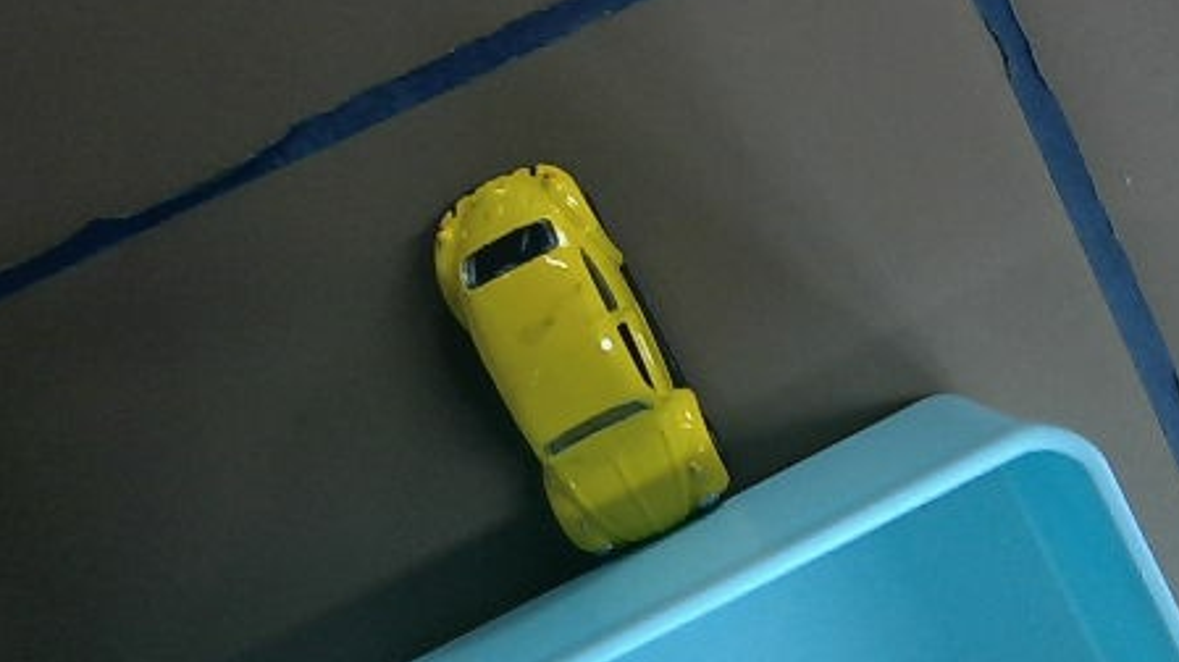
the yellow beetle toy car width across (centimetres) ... 4.4
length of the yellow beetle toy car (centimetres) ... 10.4
